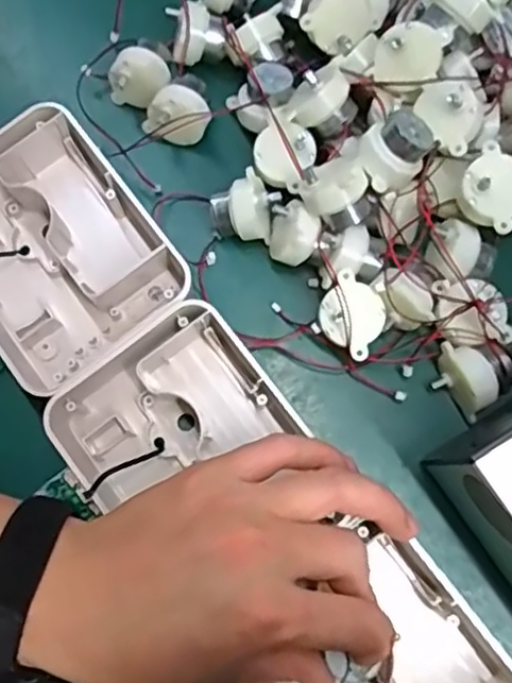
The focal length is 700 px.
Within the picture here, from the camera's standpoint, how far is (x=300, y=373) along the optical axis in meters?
0.370

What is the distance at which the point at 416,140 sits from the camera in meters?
0.334

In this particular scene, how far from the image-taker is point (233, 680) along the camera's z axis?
0.926ft

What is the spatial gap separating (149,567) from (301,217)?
0.182m

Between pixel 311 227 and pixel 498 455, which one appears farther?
pixel 311 227

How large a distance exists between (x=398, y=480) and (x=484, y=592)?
0.068 m

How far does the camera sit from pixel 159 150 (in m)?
0.404

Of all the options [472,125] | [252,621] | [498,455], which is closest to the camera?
[252,621]

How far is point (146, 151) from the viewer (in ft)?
1.319

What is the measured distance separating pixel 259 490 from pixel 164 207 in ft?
0.584

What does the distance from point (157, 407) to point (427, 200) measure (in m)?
0.171

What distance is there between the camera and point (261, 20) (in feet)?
1.204

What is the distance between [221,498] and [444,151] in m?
0.200

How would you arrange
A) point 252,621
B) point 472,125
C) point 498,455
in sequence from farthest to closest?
point 472,125 → point 498,455 → point 252,621

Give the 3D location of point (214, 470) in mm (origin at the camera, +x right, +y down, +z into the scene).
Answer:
(-18, 53, 289)

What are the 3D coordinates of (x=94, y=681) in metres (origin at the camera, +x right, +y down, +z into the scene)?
(-0.060, 0.127, 0.256)

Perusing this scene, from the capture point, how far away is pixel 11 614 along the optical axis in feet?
0.822

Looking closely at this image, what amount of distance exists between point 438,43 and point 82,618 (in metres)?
0.307

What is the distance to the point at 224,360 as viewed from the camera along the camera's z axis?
1.187 ft

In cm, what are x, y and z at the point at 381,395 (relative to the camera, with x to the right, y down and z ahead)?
(6.5, 2.8, 36.8)

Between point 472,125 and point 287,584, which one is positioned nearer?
point 287,584

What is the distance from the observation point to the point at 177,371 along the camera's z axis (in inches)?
14.25
